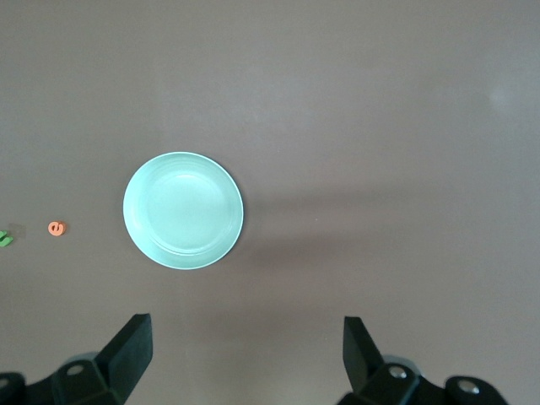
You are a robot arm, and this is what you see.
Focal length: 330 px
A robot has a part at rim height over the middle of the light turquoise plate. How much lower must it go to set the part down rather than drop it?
22 mm.

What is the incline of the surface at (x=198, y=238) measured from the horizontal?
2 deg.

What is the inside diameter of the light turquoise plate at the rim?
186 mm.

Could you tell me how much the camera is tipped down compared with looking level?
81 deg.

